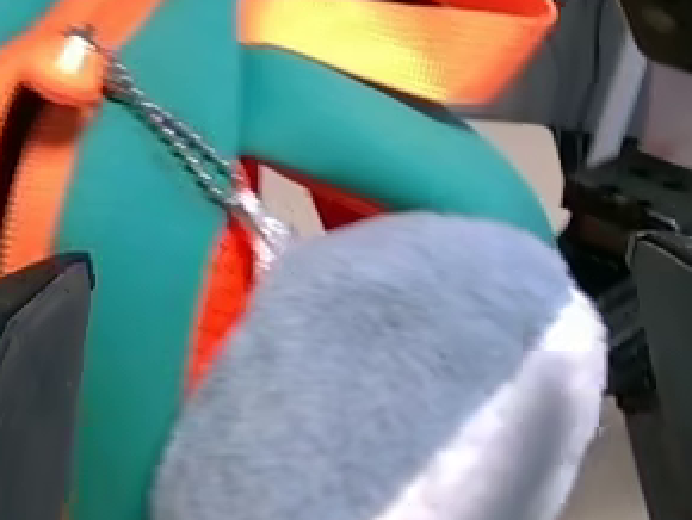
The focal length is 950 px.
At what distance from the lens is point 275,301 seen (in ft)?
0.484

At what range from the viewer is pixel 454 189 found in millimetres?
199

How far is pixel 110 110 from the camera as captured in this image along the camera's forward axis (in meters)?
0.168

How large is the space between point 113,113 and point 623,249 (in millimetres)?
147

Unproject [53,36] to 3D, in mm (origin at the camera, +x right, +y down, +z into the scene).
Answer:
(-57, -43, 180)

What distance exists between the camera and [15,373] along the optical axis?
0.314ft

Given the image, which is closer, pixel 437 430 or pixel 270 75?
pixel 437 430

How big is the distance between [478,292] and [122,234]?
6.0cm

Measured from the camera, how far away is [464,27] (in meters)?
0.210

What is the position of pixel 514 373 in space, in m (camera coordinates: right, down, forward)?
(0.023, 0.016, 0.133)

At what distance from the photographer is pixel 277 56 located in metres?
0.201

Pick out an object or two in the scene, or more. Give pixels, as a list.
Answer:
- plush shark (363, 425)

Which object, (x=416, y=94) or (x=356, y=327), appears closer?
(x=356, y=327)

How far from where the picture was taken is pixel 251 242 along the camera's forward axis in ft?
0.536

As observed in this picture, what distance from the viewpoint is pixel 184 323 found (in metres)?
0.154

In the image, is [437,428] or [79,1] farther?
[79,1]

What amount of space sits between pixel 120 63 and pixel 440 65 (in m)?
0.074
